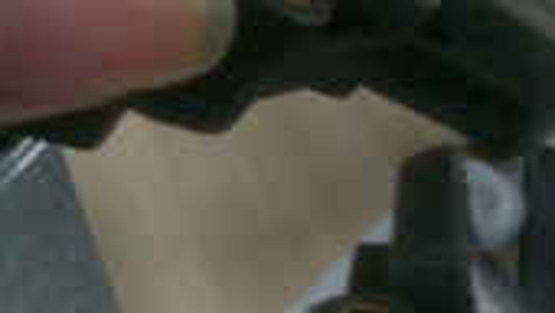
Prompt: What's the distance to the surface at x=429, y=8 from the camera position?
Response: 3.3 inches

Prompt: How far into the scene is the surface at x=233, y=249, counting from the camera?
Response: 6.1 inches

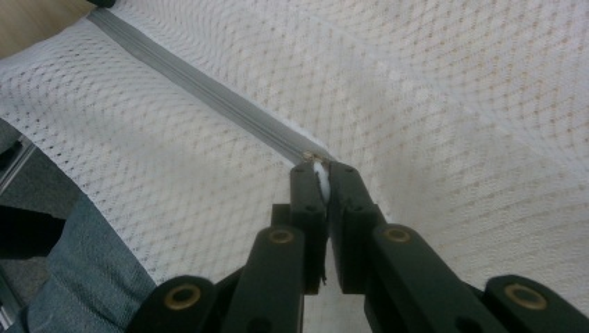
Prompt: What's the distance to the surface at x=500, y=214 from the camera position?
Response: 4.6 inches

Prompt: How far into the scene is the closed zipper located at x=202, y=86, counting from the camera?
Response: 7.2 inches

